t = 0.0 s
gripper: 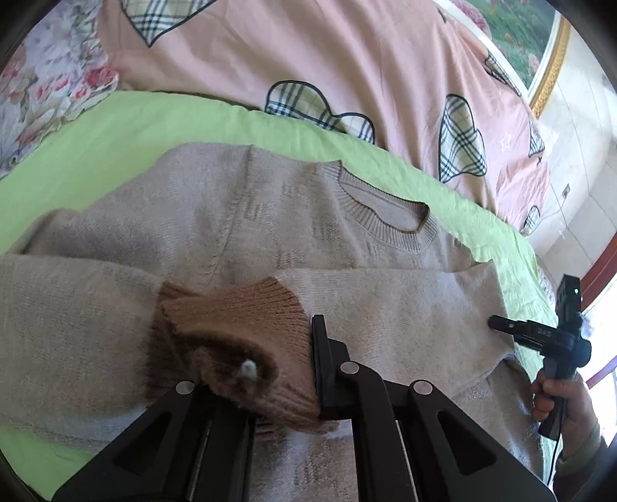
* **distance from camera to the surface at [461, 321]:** 23 cm
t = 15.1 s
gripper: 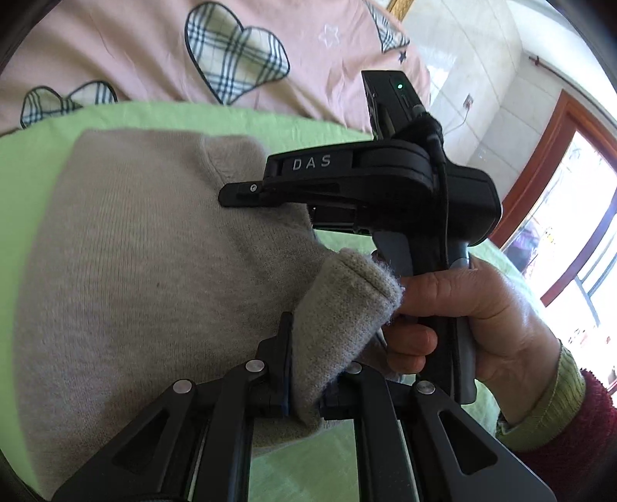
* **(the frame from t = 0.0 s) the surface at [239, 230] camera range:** 16 cm
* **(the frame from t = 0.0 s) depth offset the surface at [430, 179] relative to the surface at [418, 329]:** 22 cm
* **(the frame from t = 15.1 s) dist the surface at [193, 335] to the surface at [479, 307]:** 14 cm
